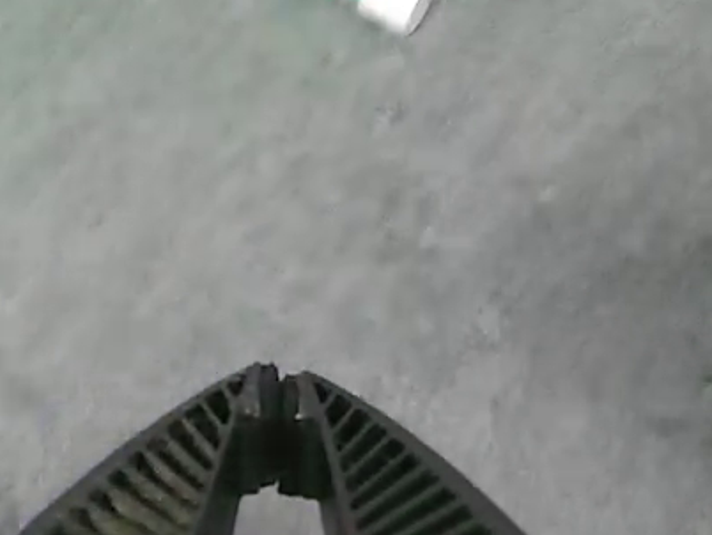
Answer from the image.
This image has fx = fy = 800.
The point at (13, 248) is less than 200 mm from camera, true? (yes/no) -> no
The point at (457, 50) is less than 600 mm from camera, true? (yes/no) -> yes
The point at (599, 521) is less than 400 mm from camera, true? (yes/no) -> yes
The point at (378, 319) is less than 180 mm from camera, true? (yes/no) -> no
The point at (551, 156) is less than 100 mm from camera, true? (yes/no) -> no
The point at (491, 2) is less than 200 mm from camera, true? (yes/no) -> no
